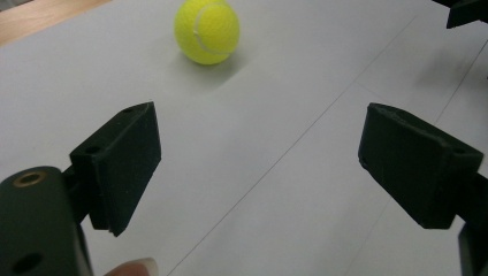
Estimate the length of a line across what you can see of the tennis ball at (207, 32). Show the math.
Physical size ≈ 6.1 cm
Edges: (175, 32), (238, 32)
Size in pixels = 238 - 175 = 63 px
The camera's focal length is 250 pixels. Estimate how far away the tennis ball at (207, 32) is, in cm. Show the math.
Distance = focal length * physical size / size in pixels = 250 * 6.1 / 63 = 24.2 cm
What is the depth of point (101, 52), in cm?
27.3
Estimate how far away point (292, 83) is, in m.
0.274
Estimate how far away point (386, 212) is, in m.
0.209
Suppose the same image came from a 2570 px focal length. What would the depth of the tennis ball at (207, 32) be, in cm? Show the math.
Distance = focal length * physical size / size in pixels = 2570 * 6.1 / 63 = 248.8 cm
